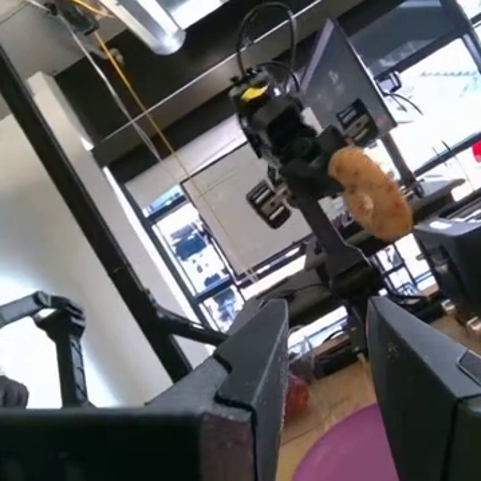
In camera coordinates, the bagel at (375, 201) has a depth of 41 centimeters.
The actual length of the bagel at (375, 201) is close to 11 centimeters.
